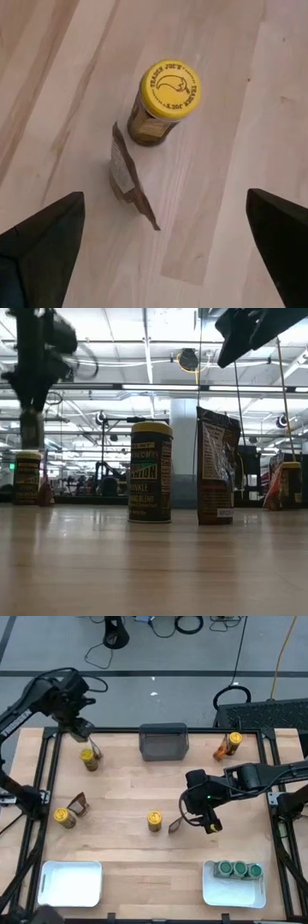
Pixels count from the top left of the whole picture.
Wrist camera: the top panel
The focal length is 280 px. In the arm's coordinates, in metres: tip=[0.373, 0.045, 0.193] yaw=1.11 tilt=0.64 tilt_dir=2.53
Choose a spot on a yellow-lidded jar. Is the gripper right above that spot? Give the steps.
Yellow-lidded jar: pixel (168, 96)
Spot straight below the gripper: (125, 220)
Gap right in the image: about 0.024 m
Gap up in the image: about 0.091 m
Image right, in the arm's axes = (cos(yaw), sin(yaw)) = (cos(1.11), sin(1.11)) = (0.445, 0.896)
Image up, in the arm's axes = (-sin(yaw), cos(yaw)) = (-0.896, 0.445)
Move = gap right * image right + gap up * image up = 0.024 * (0.445, 0.896) + 0.091 * (-0.896, 0.445) = (-0.071, 0.062) m
Target = tip + move = (0.373, 0.045) + (-0.071, 0.062) = (0.302, 0.107) m
Length of the move = sqrt((-0.071)^2 + 0.062^2) = 0.094 m
Lined up (within 0.02 m)? 0.094 >= 0.02, so no
